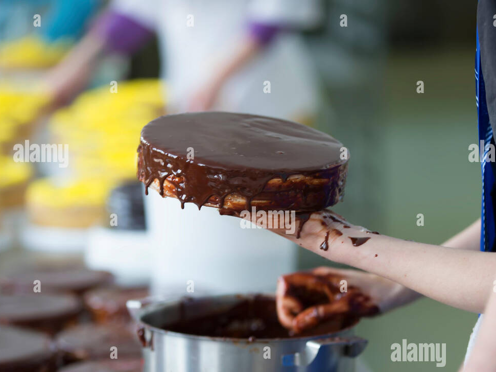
### Where along the depth axis is the chocolate-covered cake at column 241, row 161, counting from the camera in mm?
1156mm

### Guess the length of the chocolate-covered cake at column 241, row 161. Answer in mm.
221mm

